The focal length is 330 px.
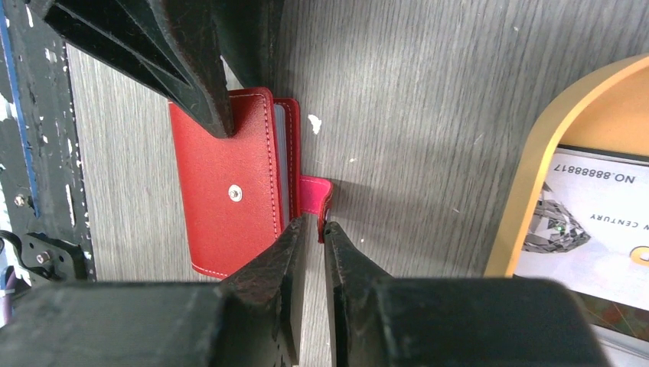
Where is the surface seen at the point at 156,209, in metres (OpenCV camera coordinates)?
(-0.118, 0.016, 0.237)

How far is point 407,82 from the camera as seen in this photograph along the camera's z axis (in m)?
0.151

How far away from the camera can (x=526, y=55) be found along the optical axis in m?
0.131

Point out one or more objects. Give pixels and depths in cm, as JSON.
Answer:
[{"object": "credit card", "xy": [589, 218], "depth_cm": 12.6}, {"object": "tray", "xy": [528, 176], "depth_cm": 11.2}]

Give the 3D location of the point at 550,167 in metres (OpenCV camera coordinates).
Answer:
(0.089, -0.008, 0.127)

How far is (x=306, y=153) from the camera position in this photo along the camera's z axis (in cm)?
18.0

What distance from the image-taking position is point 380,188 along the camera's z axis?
16.9 cm

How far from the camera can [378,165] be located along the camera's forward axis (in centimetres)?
16.7

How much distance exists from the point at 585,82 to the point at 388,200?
0.299 feet

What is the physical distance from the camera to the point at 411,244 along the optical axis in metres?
0.171

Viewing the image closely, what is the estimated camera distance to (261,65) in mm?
152

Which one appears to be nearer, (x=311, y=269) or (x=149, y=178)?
(x=311, y=269)

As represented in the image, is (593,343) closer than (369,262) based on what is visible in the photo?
Yes

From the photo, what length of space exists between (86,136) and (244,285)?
9.32 inches

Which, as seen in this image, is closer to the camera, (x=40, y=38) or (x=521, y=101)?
(x=521, y=101)

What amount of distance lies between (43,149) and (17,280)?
0.184 meters

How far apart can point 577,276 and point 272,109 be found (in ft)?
0.484

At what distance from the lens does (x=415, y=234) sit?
0.169 meters
